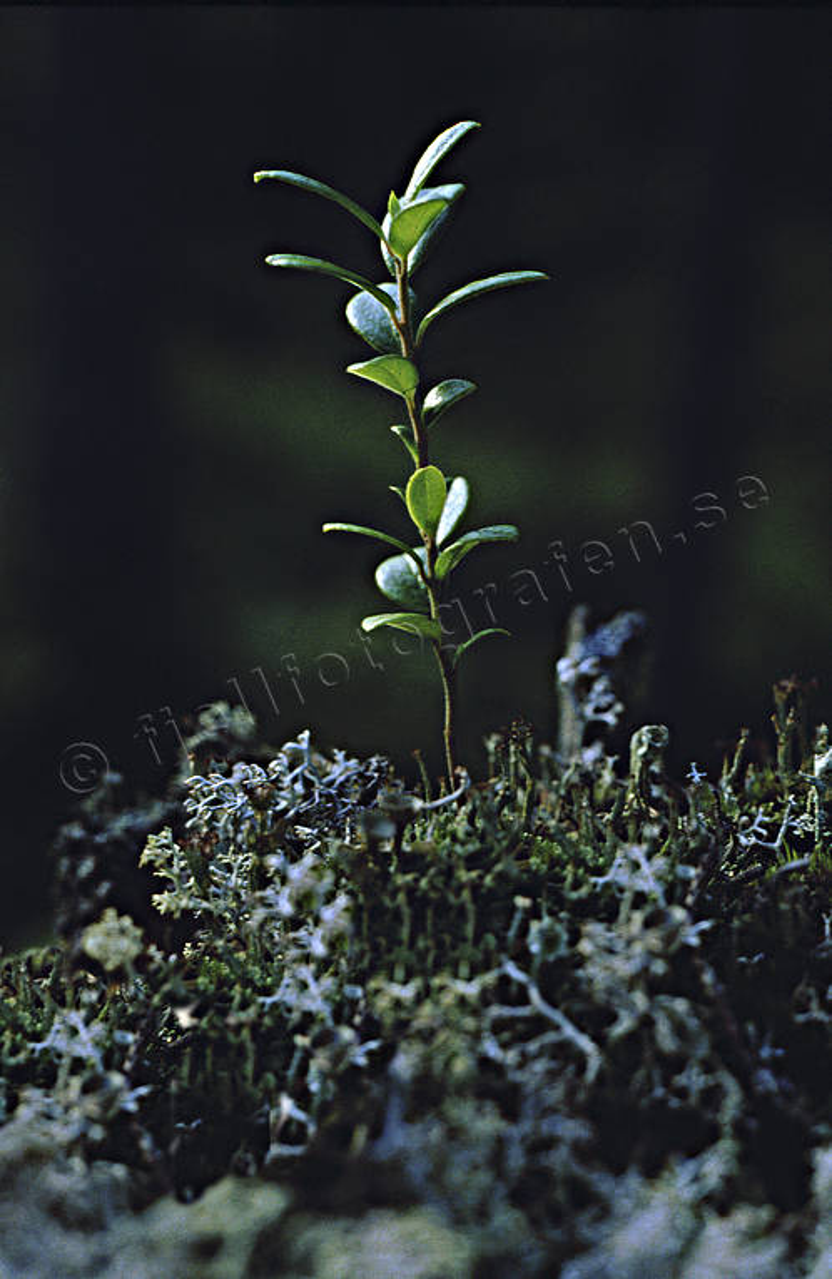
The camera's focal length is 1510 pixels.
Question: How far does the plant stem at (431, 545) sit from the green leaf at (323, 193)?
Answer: 59 mm

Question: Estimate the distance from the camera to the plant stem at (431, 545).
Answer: 251 mm

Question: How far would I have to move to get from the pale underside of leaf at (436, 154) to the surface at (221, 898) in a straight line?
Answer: 123 mm

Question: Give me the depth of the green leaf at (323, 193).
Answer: 232 mm

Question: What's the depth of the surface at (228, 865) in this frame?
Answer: 251 mm

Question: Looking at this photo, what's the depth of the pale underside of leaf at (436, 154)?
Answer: 234 mm

